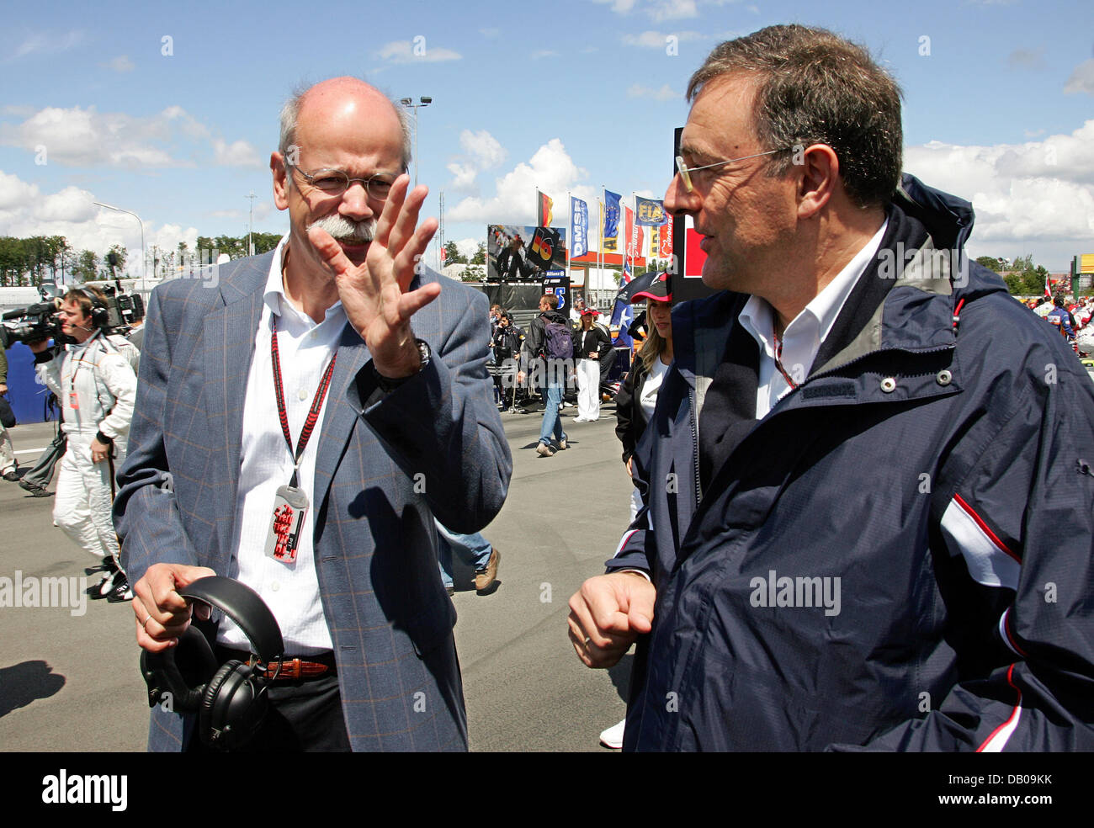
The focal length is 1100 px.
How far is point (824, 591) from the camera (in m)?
1.041
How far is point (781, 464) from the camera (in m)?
1.107
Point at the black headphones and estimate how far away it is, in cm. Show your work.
Pixel: (212, 681)
Endpoints: (204, 741), (236, 582)
Size in the image = sqrt((236 - 204)^2 + (741 - 582)^2) = 162 px
Real size: about 18.6 cm
Depth = focal length * real size / size in the image = 1100 * 18.6 / 162 = 126.3 cm
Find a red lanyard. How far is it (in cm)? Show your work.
Pixel: (310, 415)
Endpoints: (274, 314), (294, 487)
Size in the image = sqrt((294 - 274)^2 + (487 - 314)^2) = 174 px
Real size: about 21.9 cm
Depth = focal length * real size / size in the image = 1100 * 21.9 / 174 = 138.4 cm
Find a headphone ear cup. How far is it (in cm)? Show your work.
Pixel: (231, 707)
Endpoints: (221, 750), (241, 662)
Size in the image = sqrt((241 - 221)^2 + (750 - 662)^2) = 90 px
Real size: about 10.1 cm
Depth = focal length * real size / size in the image = 1100 * 10.1 / 90 = 123.4 cm
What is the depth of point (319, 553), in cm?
132.4
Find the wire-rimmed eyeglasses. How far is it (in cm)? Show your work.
Pixel: (690, 170)
Endpoints: (679, 174), (788, 146)
Size in the image = sqrt((788 - 679)^2 + (174 - 146)^2) = 113 px
Real size: about 13.2 cm
Depth = focal length * real size / size in the image = 1100 * 13.2 / 113 = 128.5 cm
